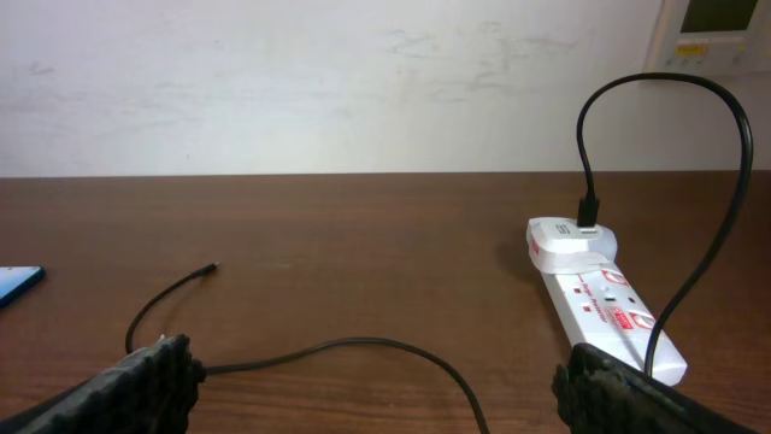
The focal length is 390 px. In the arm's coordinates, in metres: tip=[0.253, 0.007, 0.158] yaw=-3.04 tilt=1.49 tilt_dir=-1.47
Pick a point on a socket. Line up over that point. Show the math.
Socket: pixel (598, 295)
Where the gripper would land: below the image
Error right in the image ≈ 0.173 m
Error up in the image ≈ 0.186 m
Image right, in the arm's axes = (cos(yaw), sin(yaw)) = (cos(-3.04), sin(-3.04)) = (-0.995, -0.101)
Image up, in the arm's axes = (-sin(yaw), cos(yaw)) = (0.101, -0.995)
Move = error right * image right + error up * image up = 0.173 * (-0.995, -0.101) + 0.186 * (0.101, -0.995) = (-0.153, -0.203) m
New position = tip + move = (0.253, 0.007) + (-0.153, -0.203) = (0.100, -0.196) m
Distance to move = sqrt((-0.153)^2 + (-0.203)^2) = 0.254 m
Lined up before the move (within 0.02 m)? 0.254 >= 0.02, so no
